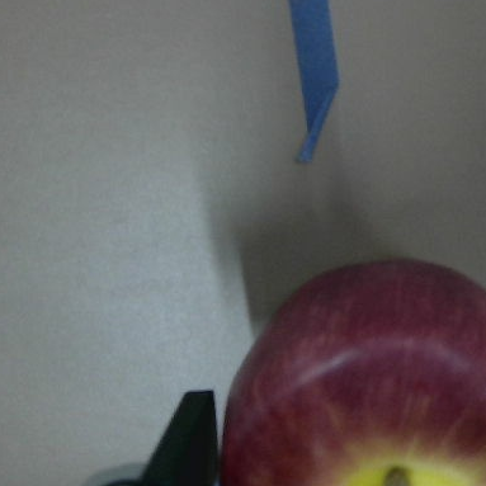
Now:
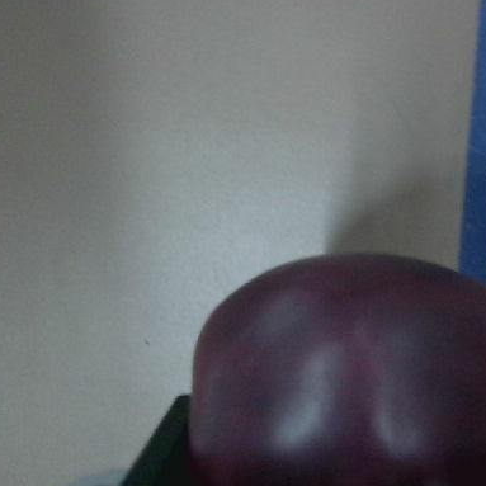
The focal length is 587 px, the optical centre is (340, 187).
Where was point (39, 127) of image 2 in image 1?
out of view
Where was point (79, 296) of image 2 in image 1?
out of view
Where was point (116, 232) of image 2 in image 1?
out of view
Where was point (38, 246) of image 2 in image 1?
out of view
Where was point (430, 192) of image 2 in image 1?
out of view
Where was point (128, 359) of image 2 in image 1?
out of view
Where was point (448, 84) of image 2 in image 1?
out of view
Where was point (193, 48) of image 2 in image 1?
out of view
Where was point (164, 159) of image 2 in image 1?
out of view
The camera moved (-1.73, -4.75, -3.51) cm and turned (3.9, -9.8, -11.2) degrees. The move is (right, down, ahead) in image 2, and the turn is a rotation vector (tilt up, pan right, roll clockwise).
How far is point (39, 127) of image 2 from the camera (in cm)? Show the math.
In image 1: out of view, so can't triangulate
Depth ≈ 20.7 cm
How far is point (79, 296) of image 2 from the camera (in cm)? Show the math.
In image 1: out of view, so can't triangulate
Depth ≈ 21.5 cm
